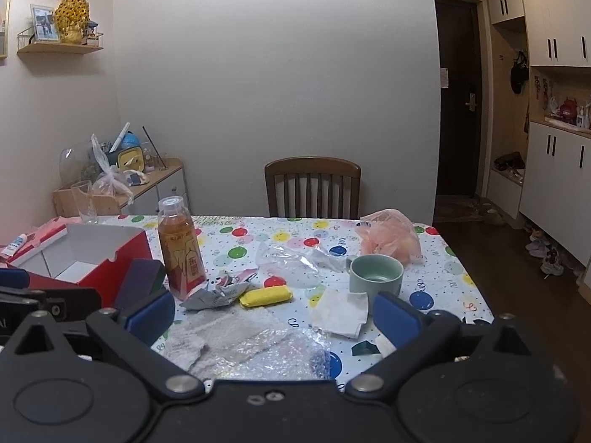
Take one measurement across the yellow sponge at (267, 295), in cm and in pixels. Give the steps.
Real size ≈ 9.1 cm
Opposite edges: (238, 300), (292, 292)
Size in the image = √((292 - 238)² + (300 - 292)²) = 55 px
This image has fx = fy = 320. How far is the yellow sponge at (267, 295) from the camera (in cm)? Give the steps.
Depth = focal length · real size / size in the image = 320 · 9.1 / 55 = 52.9 cm
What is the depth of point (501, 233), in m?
2.111
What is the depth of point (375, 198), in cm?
146.4
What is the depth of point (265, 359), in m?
0.404
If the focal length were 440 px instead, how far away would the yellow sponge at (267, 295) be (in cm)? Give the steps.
Depth = focal length · real size / size in the image = 440 · 9.1 / 55 = 72.8 cm
